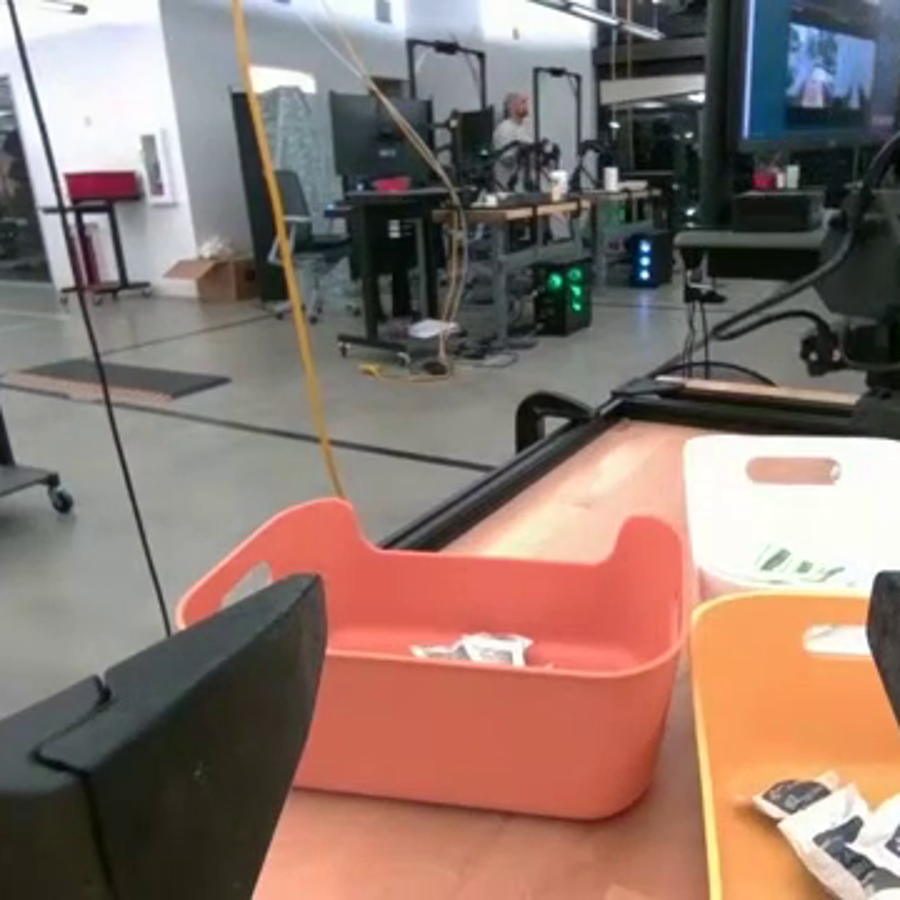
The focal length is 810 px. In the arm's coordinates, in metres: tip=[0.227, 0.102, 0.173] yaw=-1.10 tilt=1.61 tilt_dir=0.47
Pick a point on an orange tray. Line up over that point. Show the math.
Orange tray: at (461, 676)
Where the gripper would land: below the picture
Error right in the picture: about -0.034 m
Error up in the picture: about 0.140 m
Picture right, in the arm's axes = (cos(yaw), sin(yaw)) = (cos(-1.10), sin(-1.10)) = (0.454, -0.891)
Picture up, in the arm's axes = (-sin(yaw), cos(yaw)) = (0.891, 0.454)
Move = error right * picture right + error up * picture up = -0.034 * (0.454, -0.891) + 0.140 * (0.891, 0.454) = (0.109, 0.094) m
Goal = tip + move = (0.227, 0.102) + (0.109, 0.094) = (0.336, 0.196) m
Length of the move = sqrt(0.109^2 + 0.094^2) = 0.144 m
Already lined up (within 0.02 m)? 0.144 >= 0.02, so no
